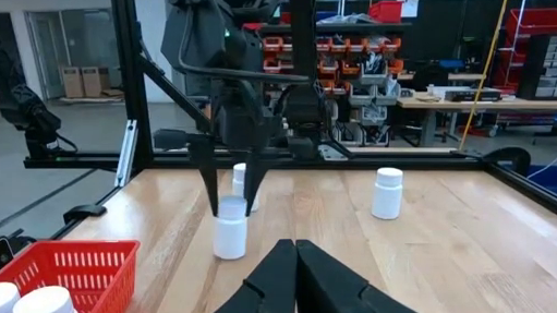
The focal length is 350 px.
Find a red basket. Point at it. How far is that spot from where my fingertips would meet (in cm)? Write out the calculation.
Where the fingertips would meet: pixel (291, 252), depth ≈ 10.9 cm
Red basket: pixel (385, 10), depth ≈ 216.7 cm
Forward = object depth - fingertip depth = 216.7 - 10.9 = 205.8 cm
Right of the fingertips ≈ 78.6 cm
Down from the fingertips ≈ -115.1 cm
Total distance = √(forward² + right² + down²) = √(205.8² + 78.6² + (-115.1)²) = 248.6 cm
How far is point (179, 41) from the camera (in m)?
0.315
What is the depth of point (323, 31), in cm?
225.4
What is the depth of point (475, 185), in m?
0.643
